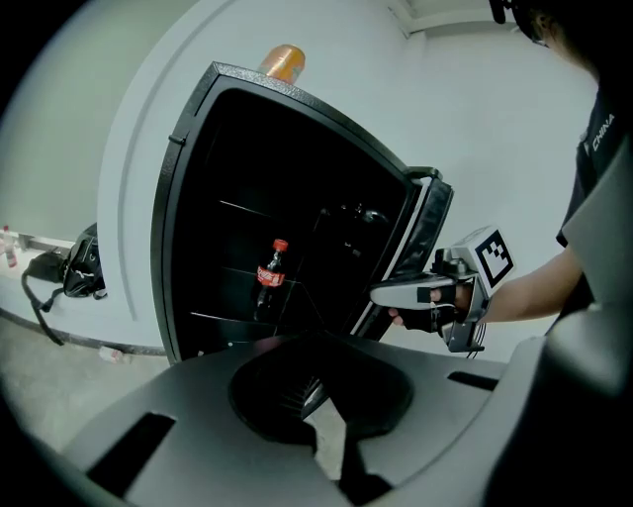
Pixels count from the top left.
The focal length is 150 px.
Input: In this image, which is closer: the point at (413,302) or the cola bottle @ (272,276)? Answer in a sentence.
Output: Between the point at (413,302) and the cola bottle @ (272,276), the lens is nearest to the point at (413,302).
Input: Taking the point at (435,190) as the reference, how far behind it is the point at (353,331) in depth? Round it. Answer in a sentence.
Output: In this image, the point at (353,331) is behind the point at (435,190) by roughly 11 centimeters.
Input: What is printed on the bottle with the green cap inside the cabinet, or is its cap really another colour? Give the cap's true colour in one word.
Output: Red
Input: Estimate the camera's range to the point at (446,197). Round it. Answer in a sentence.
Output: The depth of the point at (446,197) is 20 centimeters.
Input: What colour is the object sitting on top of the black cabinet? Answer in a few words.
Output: It's orange
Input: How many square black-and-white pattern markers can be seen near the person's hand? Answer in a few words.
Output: Just one
